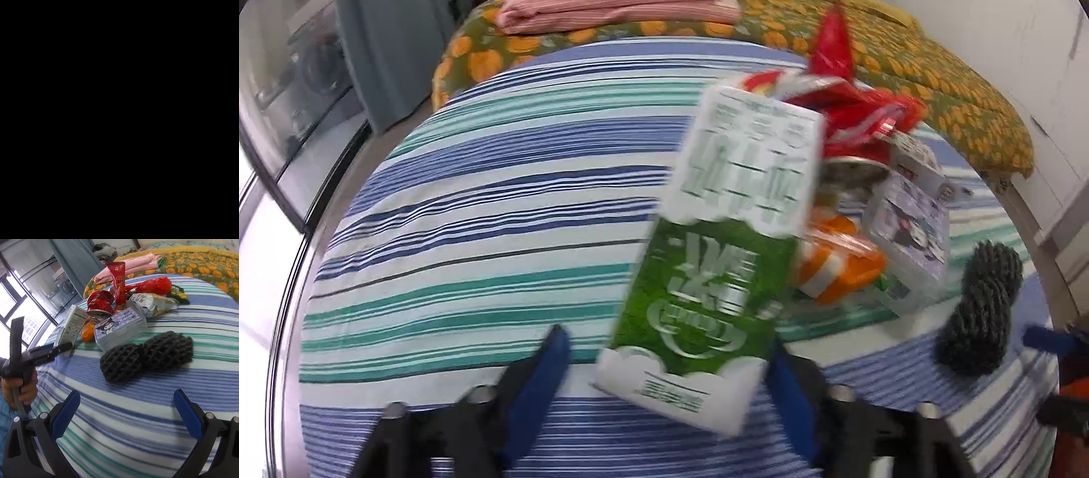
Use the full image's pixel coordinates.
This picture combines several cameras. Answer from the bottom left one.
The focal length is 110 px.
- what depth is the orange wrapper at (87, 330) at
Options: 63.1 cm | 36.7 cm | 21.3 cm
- 21.3 cm
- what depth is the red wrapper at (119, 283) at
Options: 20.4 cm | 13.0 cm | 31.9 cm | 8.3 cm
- 20.4 cm
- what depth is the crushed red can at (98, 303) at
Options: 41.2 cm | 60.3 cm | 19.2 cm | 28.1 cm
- 19.2 cm
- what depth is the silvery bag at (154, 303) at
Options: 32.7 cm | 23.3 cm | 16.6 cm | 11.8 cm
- 16.6 cm
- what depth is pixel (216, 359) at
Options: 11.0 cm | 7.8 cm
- 11.0 cm
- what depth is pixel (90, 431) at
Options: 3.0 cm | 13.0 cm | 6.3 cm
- 13.0 cm
